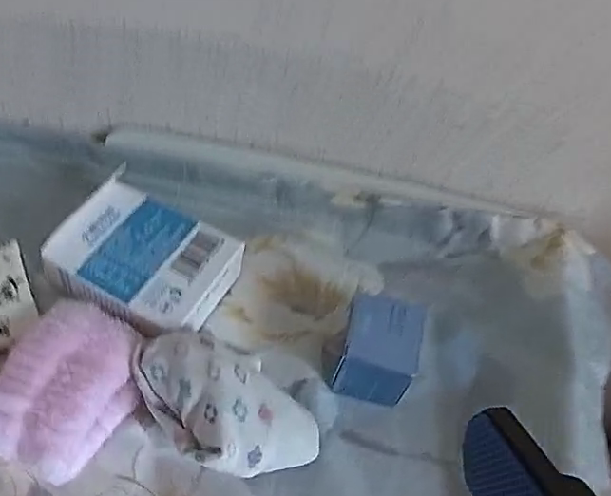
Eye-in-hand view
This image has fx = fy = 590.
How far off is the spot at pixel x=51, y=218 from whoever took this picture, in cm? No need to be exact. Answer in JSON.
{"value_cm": 30}
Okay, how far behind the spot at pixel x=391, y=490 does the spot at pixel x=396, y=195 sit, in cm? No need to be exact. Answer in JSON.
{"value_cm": 9}
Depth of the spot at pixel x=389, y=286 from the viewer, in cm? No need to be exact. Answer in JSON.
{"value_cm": 30}
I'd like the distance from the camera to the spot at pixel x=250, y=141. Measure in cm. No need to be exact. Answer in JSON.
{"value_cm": 33}
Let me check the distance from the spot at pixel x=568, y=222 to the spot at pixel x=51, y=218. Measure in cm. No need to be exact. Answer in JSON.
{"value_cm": 30}
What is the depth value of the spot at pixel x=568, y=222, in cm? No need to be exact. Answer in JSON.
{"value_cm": 33}
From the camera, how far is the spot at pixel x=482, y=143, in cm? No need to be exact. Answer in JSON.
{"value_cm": 31}
